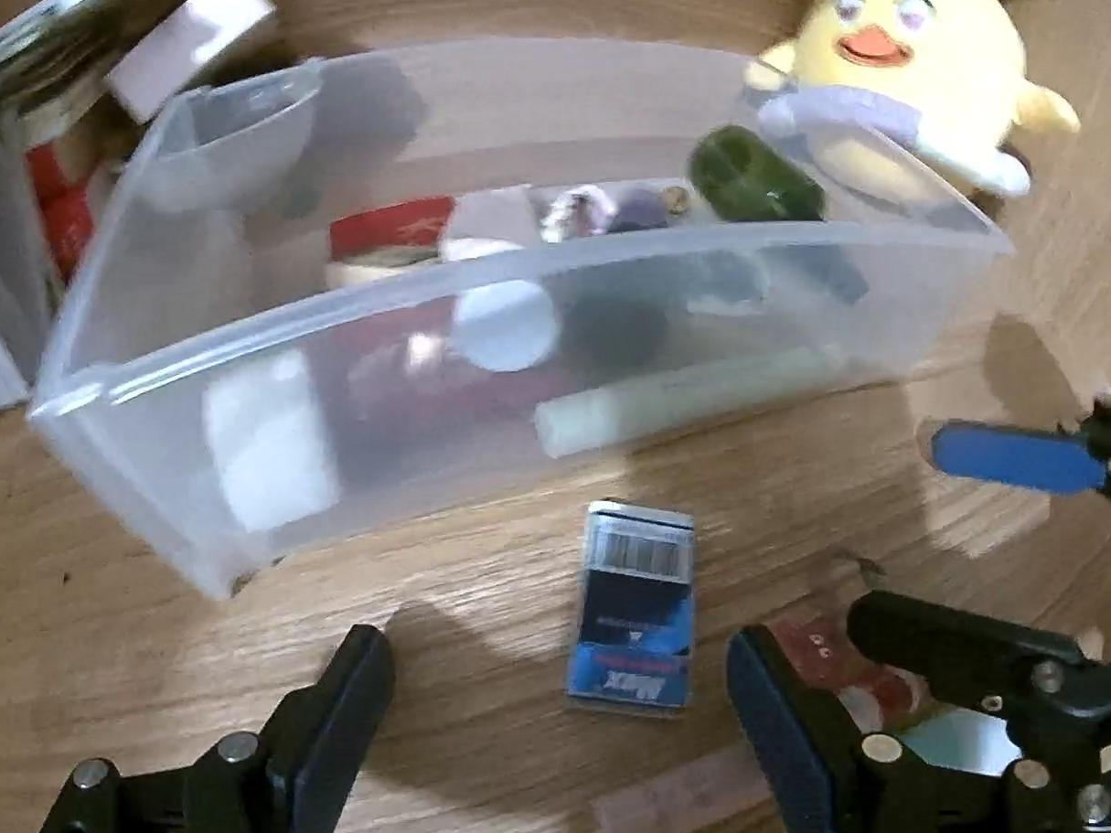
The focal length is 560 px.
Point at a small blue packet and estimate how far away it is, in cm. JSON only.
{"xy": [635, 621], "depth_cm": 12.4}
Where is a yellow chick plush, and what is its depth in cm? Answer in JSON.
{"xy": [911, 72], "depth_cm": 19.0}
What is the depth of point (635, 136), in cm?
22.4
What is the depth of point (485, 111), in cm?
18.9
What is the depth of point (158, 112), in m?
0.147
